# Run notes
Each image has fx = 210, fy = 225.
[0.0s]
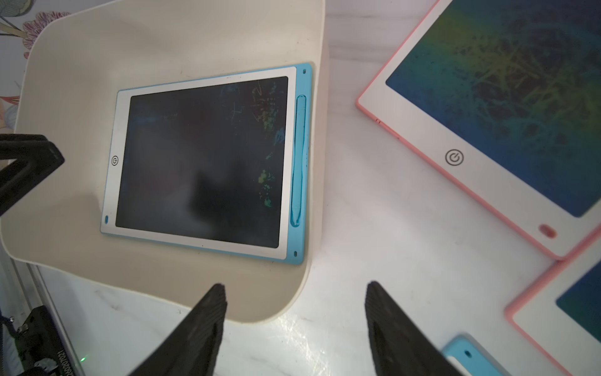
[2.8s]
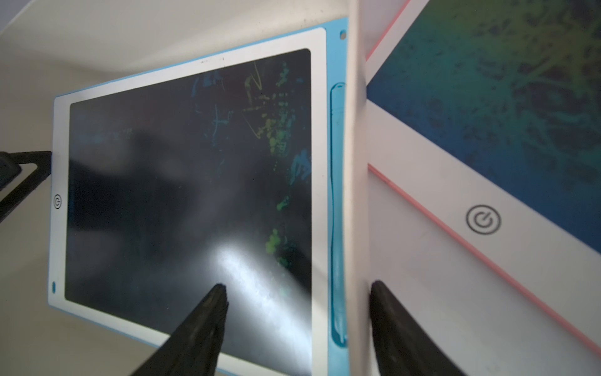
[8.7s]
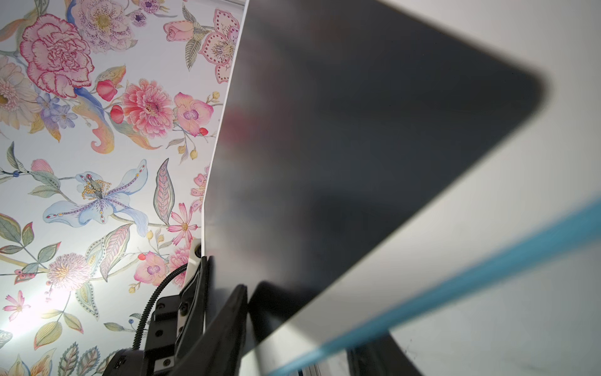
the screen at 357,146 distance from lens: 50 millimeters
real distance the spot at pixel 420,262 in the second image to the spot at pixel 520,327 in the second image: 43 millimeters
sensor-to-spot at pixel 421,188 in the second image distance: 109 millimeters
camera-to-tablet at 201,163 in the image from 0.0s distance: 235 millimeters
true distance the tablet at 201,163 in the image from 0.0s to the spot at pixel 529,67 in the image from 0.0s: 305 millimeters
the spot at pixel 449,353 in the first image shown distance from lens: 164 millimeters
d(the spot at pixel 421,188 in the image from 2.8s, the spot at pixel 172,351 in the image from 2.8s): 122 millimeters
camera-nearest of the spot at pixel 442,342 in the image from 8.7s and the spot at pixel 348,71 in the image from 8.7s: the spot at pixel 348,71 in the image from 8.7s
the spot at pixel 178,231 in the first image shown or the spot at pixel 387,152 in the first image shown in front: the spot at pixel 387,152 in the first image shown
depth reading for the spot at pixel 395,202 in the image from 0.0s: 187 millimeters
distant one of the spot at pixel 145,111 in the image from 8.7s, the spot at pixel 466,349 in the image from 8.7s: the spot at pixel 145,111 in the image from 8.7s
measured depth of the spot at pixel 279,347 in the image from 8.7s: 83 millimeters
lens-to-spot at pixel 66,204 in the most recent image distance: 526 millimeters
